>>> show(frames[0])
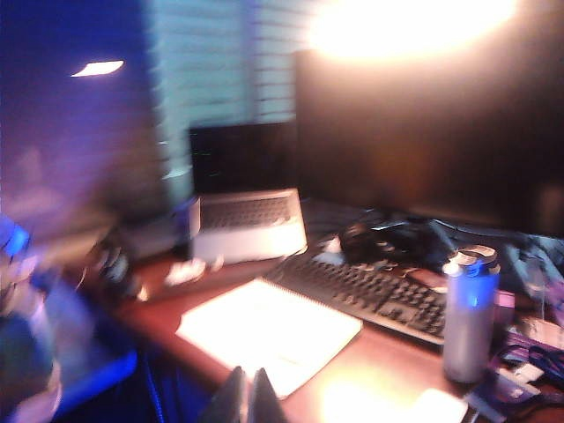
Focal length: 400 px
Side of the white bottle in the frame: right.
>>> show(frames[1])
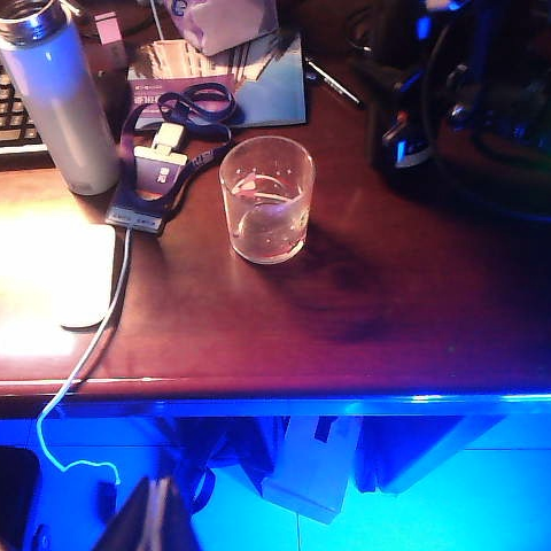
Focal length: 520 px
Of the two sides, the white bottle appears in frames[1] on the left.
